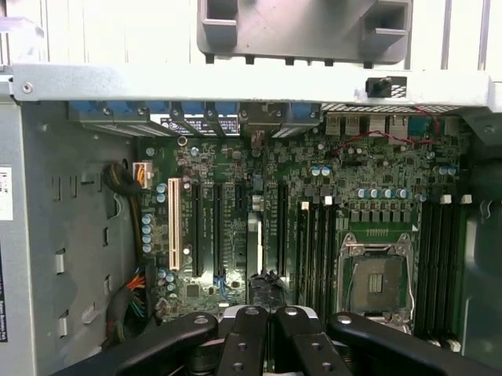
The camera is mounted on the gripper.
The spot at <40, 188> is 5.5 inches above the table.
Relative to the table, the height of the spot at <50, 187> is 5.2 inches.
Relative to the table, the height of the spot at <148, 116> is 4.7 inches.
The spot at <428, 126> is 0.7 inches above the table.
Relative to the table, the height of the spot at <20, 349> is 5.7 inches.
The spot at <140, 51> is 0.0 inches above the table.
